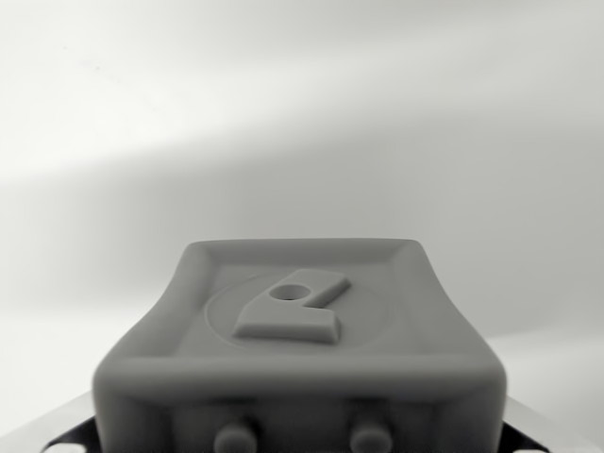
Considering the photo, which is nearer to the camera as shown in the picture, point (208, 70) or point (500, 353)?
point (208, 70)

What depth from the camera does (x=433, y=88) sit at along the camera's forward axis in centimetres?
12.8

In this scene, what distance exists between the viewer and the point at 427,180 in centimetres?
13.6

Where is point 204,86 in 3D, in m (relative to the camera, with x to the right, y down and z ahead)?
(-0.028, -0.038, 0.129)

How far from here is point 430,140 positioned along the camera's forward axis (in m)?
0.13

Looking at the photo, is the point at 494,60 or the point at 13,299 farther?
the point at 13,299

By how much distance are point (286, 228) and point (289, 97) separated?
3.7 centimetres

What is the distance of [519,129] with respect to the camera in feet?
0.43

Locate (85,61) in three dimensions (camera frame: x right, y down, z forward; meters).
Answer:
(-0.059, -0.044, 0.127)

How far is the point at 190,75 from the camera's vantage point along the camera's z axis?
12.8 cm

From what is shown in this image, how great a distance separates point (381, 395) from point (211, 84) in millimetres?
94

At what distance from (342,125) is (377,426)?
3.31 inches

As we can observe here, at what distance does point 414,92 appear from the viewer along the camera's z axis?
129 millimetres

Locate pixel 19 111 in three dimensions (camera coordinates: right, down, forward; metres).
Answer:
(-0.079, -0.032, 0.131)

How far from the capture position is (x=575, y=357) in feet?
0.50

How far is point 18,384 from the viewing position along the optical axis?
15.6 cm

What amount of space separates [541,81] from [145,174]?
0.363 ft

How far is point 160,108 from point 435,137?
76 mm

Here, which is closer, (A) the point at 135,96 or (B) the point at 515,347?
(A) the point at 135,96

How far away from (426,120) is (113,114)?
8.5 cm

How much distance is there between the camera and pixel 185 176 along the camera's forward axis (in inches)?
5.35
